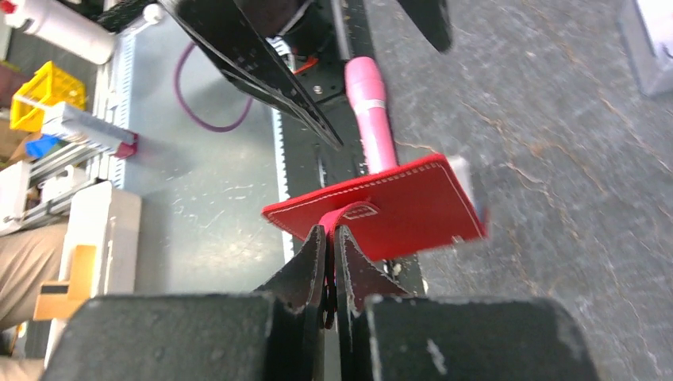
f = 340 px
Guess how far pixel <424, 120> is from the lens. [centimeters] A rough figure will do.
39

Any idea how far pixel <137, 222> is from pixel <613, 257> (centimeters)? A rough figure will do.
63

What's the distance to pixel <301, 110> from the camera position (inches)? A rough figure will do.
7

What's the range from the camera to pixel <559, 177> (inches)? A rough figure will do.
12

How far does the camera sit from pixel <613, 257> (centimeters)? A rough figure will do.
28

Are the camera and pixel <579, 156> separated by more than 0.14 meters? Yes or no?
Yes

